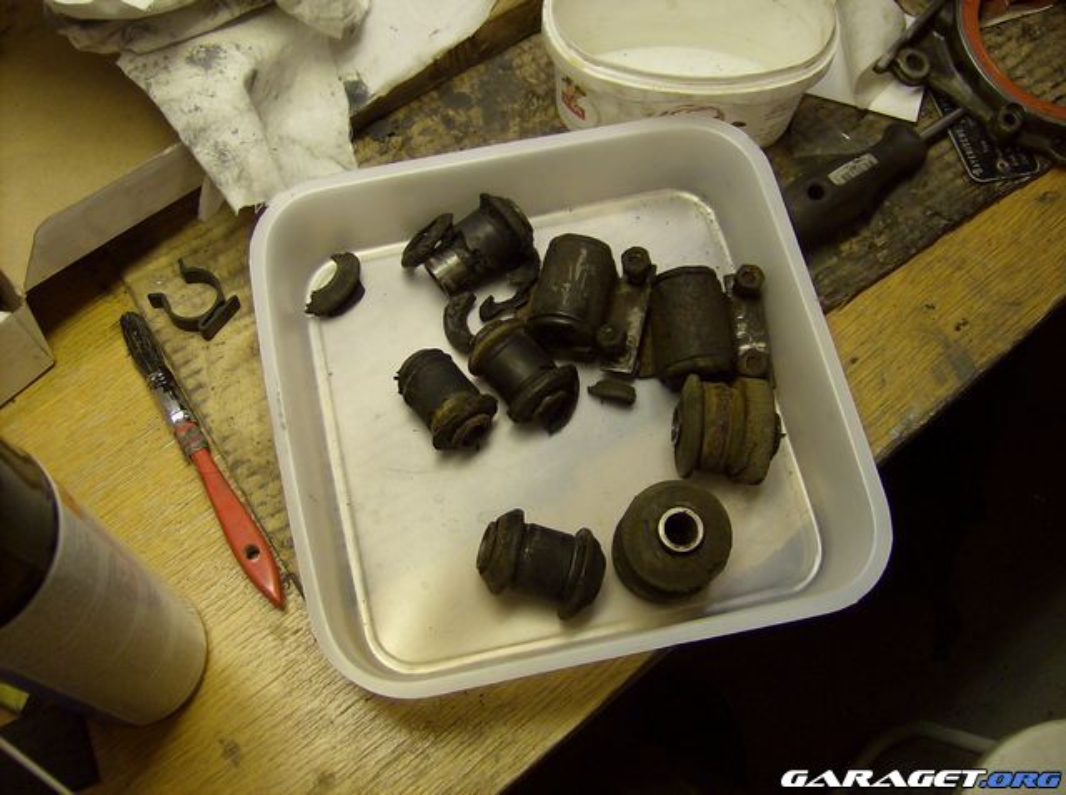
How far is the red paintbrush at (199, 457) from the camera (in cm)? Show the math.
Edge pixels: (121, 314), (284, 607)
Real size across the view ≈ 17.9 cm
Apparent size = √((284 - 121)² + (607 - 314)²) = 335 px
Focal length ≈ 1110 px
Distance = focal length × real size / apparent size = 1110 × 17.9 / 335 = 59.3 cm
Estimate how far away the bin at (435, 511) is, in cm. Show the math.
Edge pixels: (276, 462), (836, 346)
Real size across the view ≈ 30.3 cm
Apparent size = √((836 - 276)² + (462 - 346)²) = 572 px
Distance = focal length × real size / apparent size = 1110 × 30.3 / 572 = 58.8 cm
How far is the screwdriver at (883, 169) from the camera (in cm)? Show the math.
Edge pixels: (785, 204), (965, 113)
Real size across the view ≈ 11.9 cm
Apparent size = √((965 - 785)² + (204 - 113)²) = 202 px
Distance = focal length × real size / apparent size = 1110 × 11.9 / 202 = 65.4 cm
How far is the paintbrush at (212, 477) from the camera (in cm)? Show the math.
Edge pixels: (121, 314), (282, 607)
Real size across the view ≈ 17.9 cm
Apparent size = √((282 - 121)² + (607 - 314)²) = 334 px
Distance = focal length × real size / apparent size = 1110 × 17.9 / 334 = 59.5 cm
